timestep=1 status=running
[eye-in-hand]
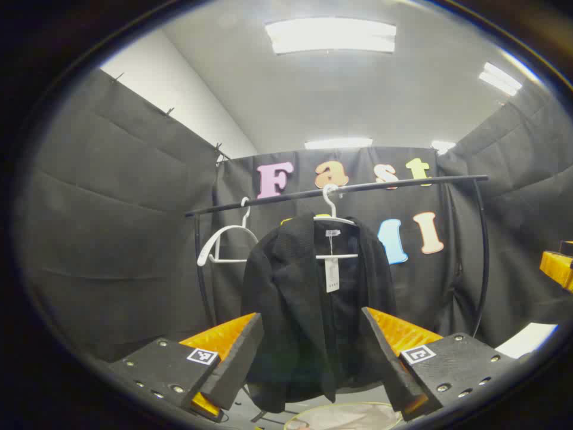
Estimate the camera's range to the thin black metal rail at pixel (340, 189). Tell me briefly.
About 19.1 in.
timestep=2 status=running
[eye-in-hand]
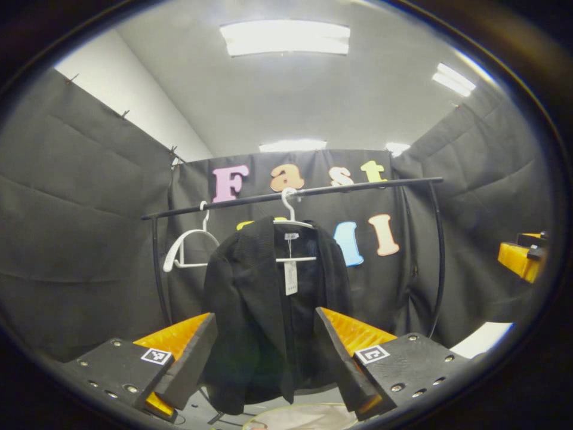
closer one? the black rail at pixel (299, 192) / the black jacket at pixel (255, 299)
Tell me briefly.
The black jacket is closer to the camera.
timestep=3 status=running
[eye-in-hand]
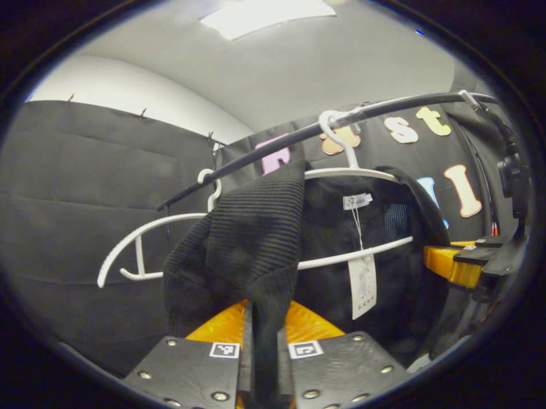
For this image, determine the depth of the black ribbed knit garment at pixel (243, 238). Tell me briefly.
I'd say 4.9 in.
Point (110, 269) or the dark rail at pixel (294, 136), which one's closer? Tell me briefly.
The dark rail at pixel (294, 136) is nearer the lens.
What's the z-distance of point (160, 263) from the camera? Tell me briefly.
30.0 in, roughly.
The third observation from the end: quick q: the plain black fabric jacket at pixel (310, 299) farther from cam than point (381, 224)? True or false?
False
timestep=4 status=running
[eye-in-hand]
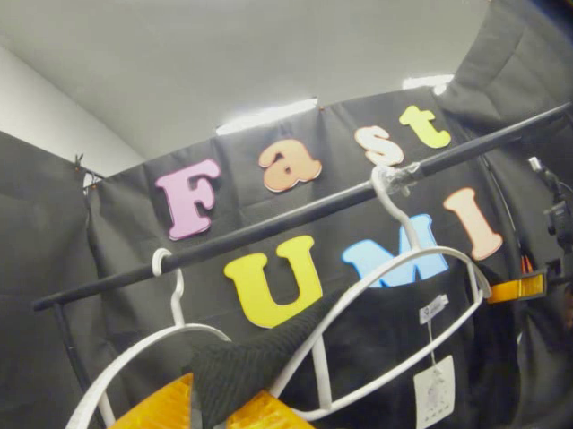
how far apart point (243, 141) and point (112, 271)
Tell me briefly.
About 33.7 in apart.
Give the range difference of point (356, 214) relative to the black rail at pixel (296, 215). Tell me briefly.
Point (356, 214) is farther by 32.0 in.
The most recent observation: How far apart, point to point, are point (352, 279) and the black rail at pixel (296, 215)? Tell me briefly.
About 31.2 in apart.
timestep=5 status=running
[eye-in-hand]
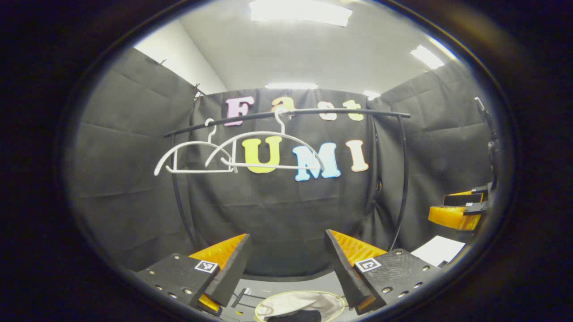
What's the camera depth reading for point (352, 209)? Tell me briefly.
It's roughly 38.7 in from the lens.
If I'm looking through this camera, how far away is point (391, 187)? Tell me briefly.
About 34.7 in from the camera.
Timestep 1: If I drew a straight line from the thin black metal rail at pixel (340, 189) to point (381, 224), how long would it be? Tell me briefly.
They're about 33.7 in apart.
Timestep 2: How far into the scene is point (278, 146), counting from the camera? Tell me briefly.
It's about 118.1 in away.
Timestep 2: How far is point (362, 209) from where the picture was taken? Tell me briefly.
The camera is 53.1 in from point (362, 209).
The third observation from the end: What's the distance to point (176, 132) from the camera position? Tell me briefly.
Roughly 43.6 in from the viewpoint.
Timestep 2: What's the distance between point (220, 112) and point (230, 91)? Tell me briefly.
roughly 17.6 in
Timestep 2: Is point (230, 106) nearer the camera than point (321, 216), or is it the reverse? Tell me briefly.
Point (321, 216) is nearer.
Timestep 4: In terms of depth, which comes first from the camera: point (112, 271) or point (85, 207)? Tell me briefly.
Looks like point (112, 271).
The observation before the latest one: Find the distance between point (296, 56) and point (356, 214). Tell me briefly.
Roughly 76.0 in in a straight line.
